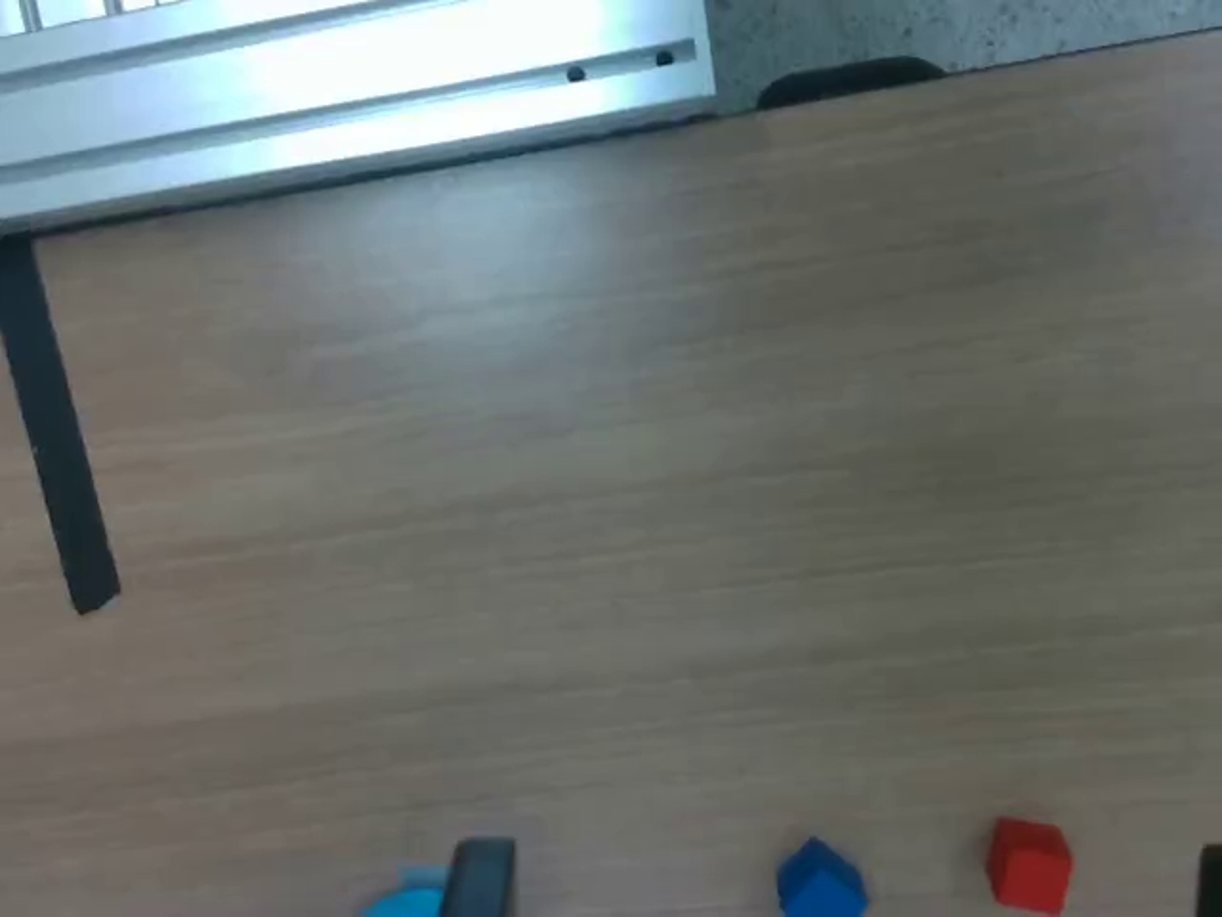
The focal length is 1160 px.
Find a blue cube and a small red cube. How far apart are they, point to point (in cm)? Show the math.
Blue cube: at (821, 883), depth ≈ 47.1 cm
Small red cube: at (1028, 858), depth ≈ 46.3 cm
Gap across the image ≈ 8.0 cm
Depth gap = 47.1 − 46.3 = 0.8 cm
Distance = √(gap across the image² + depth gap²) = √(8.0² + 0.8²) = 8.0 cm
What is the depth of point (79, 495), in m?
0.494
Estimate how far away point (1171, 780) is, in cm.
47.7
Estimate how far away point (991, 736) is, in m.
0.480
